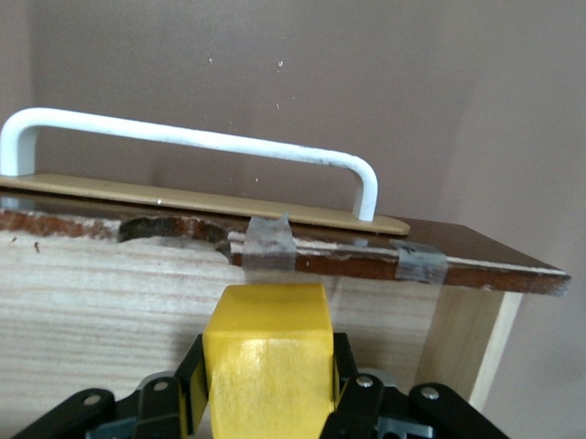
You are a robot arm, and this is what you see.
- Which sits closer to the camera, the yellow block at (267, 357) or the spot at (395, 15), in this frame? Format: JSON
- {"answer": "yellow block at (267, 357)"}
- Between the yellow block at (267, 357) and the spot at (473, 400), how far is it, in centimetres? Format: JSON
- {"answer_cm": 12.6}
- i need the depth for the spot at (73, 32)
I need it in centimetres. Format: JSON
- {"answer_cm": 26.2}
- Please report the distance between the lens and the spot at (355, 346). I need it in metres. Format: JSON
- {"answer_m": 0.218}
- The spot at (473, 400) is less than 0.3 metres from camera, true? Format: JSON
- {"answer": true}
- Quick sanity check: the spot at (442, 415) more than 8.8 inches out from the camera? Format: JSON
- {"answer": false}
